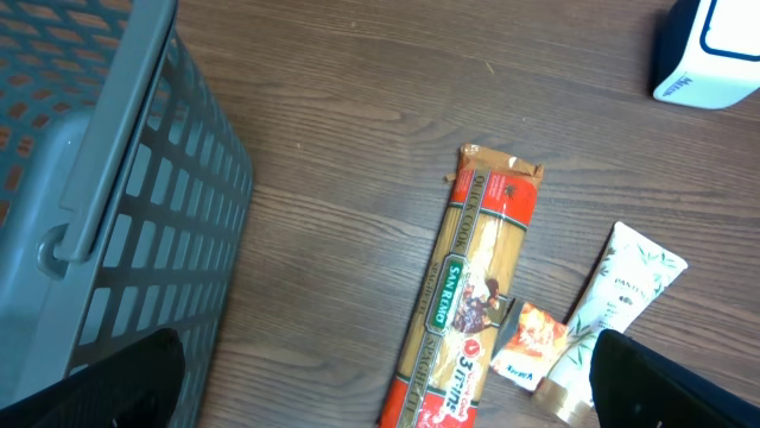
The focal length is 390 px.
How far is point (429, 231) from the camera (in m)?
0.420
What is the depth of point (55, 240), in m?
0.380
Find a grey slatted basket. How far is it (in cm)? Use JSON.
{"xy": [127, 171], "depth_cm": 16.3}
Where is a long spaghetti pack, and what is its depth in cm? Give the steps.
Position in the image: (460, 310)
Edges: (423, 284), (506, 309)
Size in the image = sqrt((506 - 423)**2 + (309 - 284)**2) = 87 px
True size ~ 8.5 cm
Depth = focal length * true size / size in the image = 390 * 8.5 / 87 = 38.1 cm
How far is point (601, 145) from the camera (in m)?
0.438
